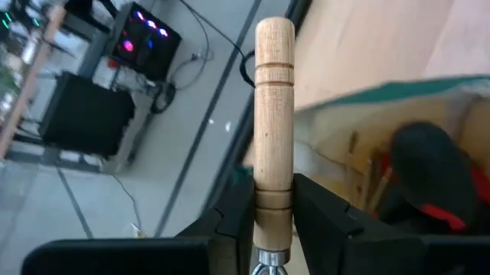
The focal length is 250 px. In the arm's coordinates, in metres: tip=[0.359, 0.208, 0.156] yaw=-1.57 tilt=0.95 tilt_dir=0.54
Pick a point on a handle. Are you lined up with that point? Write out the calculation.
Handle: at (274, 122)
Going straight down, the gripper lands at: (360, 218)
Gap right in the image: about 0.014 m, after correcting for the viewing angle (in raw pixels, the point is left of the landing spot)
Gap up in the image: about 0.018 m
Image right, in the arm's axes = (cos(yaw), sin(yaw)) = (cos(-1.57), sin(-1.57)) = (0.001, -1.000)
Image up, in the arm's axes = (-sin(yaw), cos(yaw)) = (1.000, 0.001)
Move = gap right * image right + gap up * image up = 0.014 * (0.001, -1.000) + 0.018 * (1.000, 0.001) = (0.018, -0.014) m
Goal = tip + move = (0.359, 0.208) + (0.018, -0.014) = (0.377, 0.194) m
Distance to move = sqrt(0.018^2 + (-0.014)^2) = 0.023 m
Lined up (within 0.02 m)? 0.023 >= 0.02, so no
